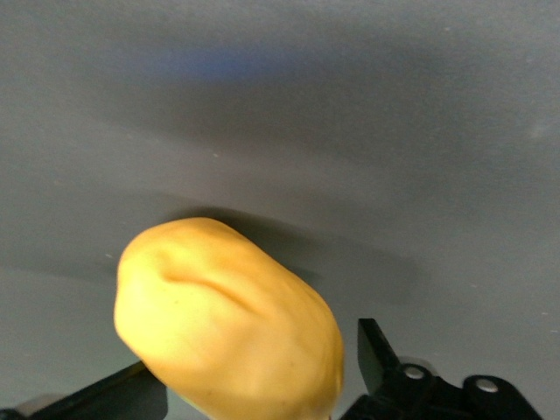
How much extra depth does the spot at pixel (3, 207) have over the spot at pixel (461, 50)? 45 mm
Which is nearer in depth, the spot at pixel (313, 94) or the spot at pixel (264, 188)? the spot at pixel (313, 94)
What's the depth to the spot at pixel (426, 249)? 150 mm
Is the spot at pixel (269, 228) out past 300 mm from the camera? Write 1 for yes and 0 for no. 0
